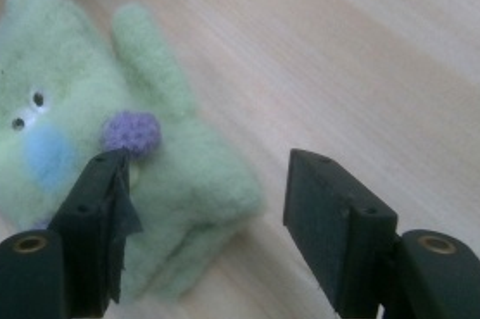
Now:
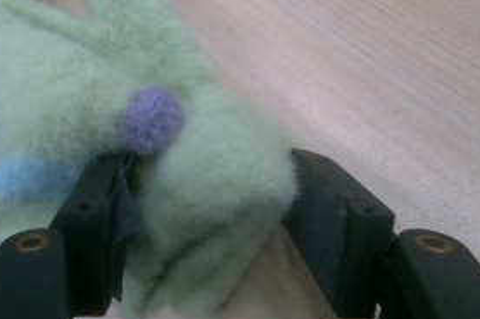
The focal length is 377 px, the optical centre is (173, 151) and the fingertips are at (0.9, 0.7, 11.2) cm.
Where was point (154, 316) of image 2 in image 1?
[131, 303]
